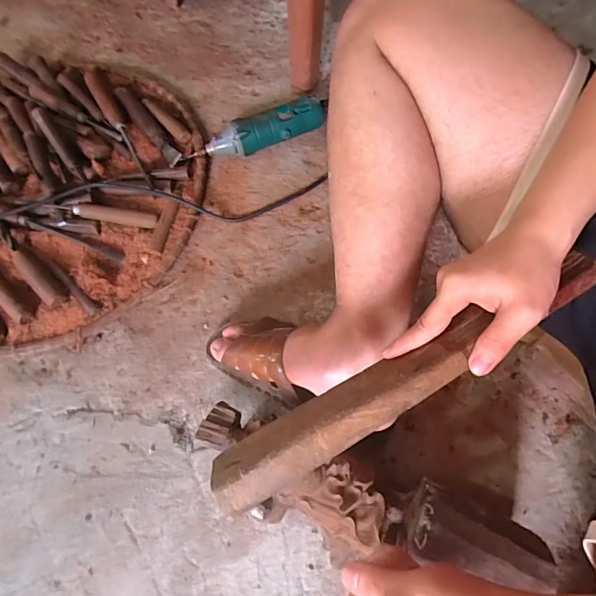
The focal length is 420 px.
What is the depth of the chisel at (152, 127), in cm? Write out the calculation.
Opposite edges: (116, 87), (178, 161)
Physical size ≈ 14.8 cm
Apparent size = √((178 - 116)² + (161 - 87)²) = 97 px
Distance = focal length · physical size / apparent size = 420 · 14.8 / 97 = 64.1 cm
